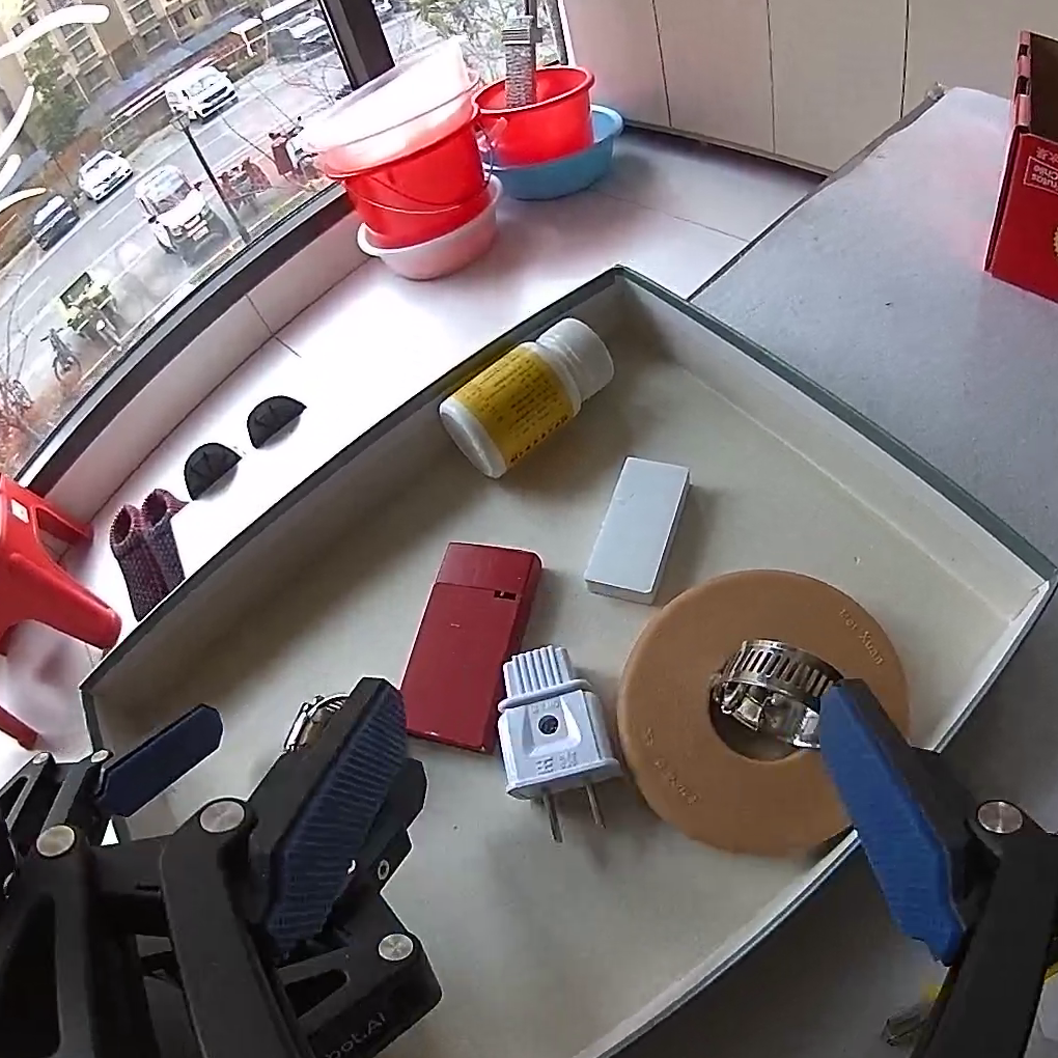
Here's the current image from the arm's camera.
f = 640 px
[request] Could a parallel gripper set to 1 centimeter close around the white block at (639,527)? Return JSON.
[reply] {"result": false}
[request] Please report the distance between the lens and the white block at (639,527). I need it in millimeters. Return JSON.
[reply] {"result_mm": 210}
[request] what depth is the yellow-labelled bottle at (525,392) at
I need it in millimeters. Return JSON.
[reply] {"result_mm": 223}
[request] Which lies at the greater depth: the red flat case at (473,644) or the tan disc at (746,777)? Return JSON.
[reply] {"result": "red flat case"}
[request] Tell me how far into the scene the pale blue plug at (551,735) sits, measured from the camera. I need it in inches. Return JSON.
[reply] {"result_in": 7}
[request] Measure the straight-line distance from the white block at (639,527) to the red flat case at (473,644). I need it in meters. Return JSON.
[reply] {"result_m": 0.07}
